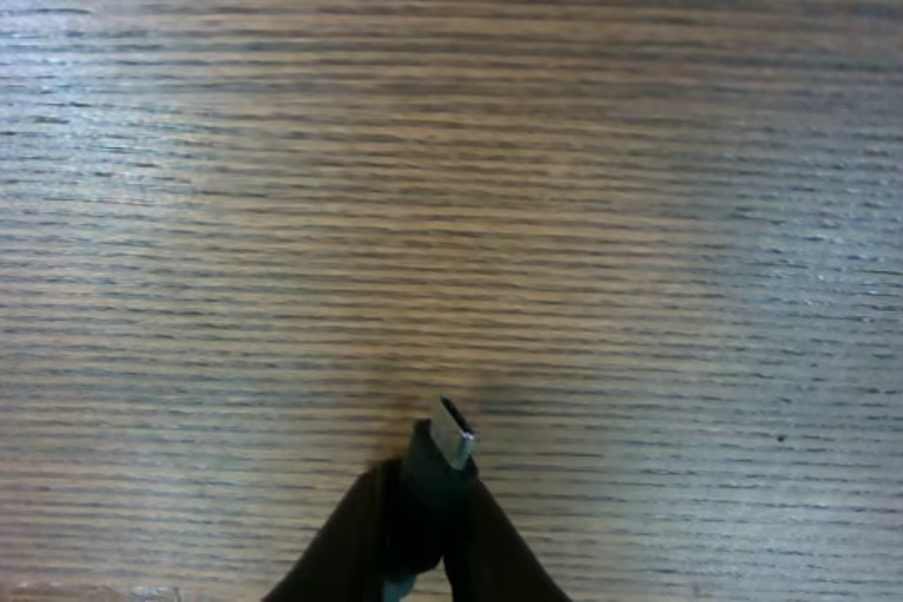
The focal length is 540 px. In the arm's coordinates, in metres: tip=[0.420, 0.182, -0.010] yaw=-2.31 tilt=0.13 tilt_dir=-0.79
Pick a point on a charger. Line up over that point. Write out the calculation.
Charger: at (452, 442)
Going straight down, the gripper lands at: (419, 499)
Gap right in the image ≈ 0.005 m
Gap up in the image ≈ 0.014 m
Image right, in the arm's axes = (cos(yaw), sin(yaw)) = (cos(-2.31), sin(-2.31)) = (-0.674, -0.739)
Image up, in the arm's axes = (-sin(yaw), cos(yaw)) = (0.739, -0.674)
Move = gap right × image right + gap up × image up = 0.005 × (-0.674, -0.739) + 0.014 × (0.739, -0.674) = (0.007, -0.013) m
Goal = tip + move = (0.420, 0.182) + (0.007, -0.013) = (0.427, 0.169) m
Distance to move = √(0.007² + (-0.013)²) = 0.015 m
Lined up to begin with (within 0.02 m)? 0.015 < 0.02, so yes
